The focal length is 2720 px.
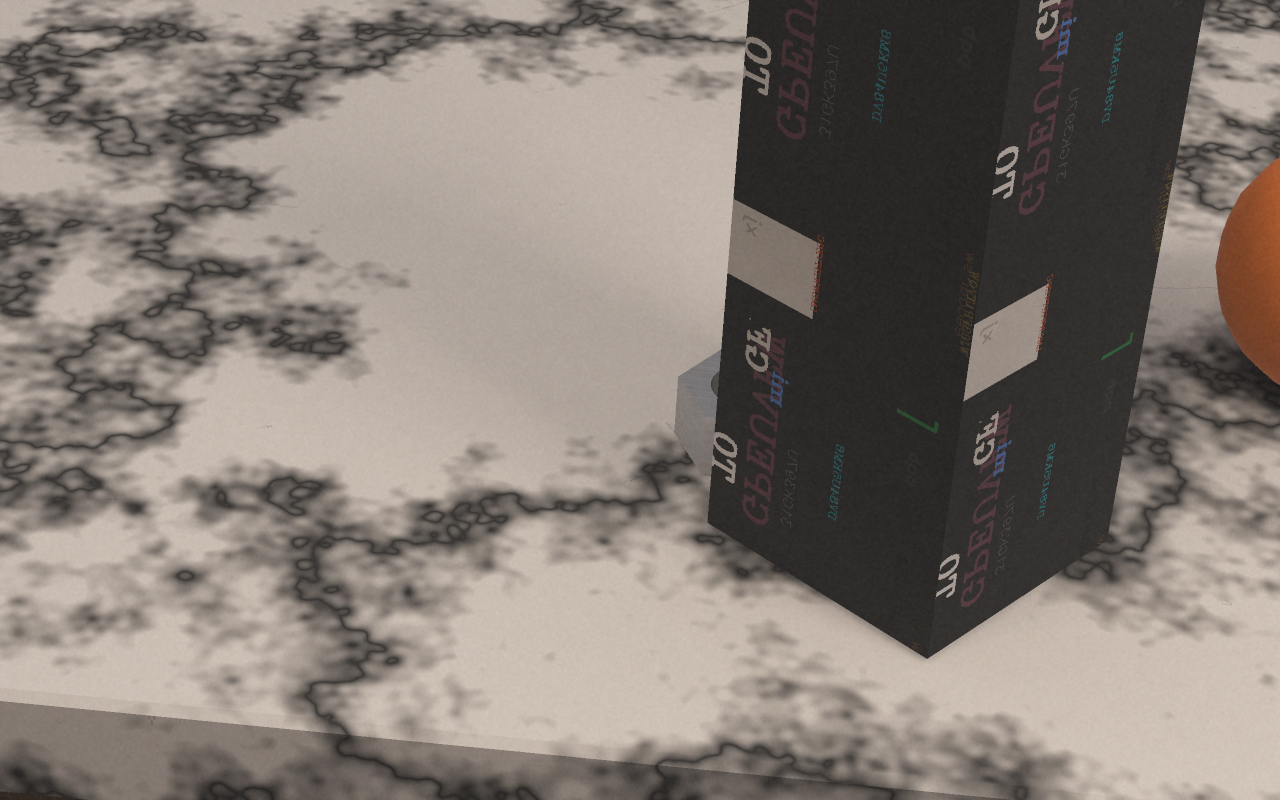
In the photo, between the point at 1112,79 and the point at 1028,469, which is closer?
the point at 1112,79

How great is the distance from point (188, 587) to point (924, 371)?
174 millimetres

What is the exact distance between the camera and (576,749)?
577 millimetres

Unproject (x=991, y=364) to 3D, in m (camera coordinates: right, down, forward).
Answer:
(0.074, -0.007, 0.569)

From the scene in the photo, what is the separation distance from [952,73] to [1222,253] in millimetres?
182

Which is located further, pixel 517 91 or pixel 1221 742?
pixel 517 91

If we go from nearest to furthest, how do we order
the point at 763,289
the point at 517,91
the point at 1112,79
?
the point at 1112,79, the point at 763,289, the point at 517,91

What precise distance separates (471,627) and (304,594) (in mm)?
39

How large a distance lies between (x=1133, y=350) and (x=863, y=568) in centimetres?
7.9

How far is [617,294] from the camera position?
730mm

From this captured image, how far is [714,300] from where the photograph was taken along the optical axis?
729mm

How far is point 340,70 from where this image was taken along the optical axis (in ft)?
2.72

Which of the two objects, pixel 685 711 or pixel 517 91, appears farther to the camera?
pixel 517 91

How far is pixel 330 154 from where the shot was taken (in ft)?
2.58

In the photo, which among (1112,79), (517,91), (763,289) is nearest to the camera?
(1112,79)

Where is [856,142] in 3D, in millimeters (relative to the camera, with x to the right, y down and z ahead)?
(45, -53, 562)

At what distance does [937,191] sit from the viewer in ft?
1.80

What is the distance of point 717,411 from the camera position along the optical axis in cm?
62.6

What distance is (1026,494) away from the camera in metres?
0.61

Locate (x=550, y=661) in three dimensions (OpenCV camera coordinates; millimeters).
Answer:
(-20, 58, 600)

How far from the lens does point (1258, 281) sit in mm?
676

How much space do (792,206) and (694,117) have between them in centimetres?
23.8

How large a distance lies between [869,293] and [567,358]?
0.14m
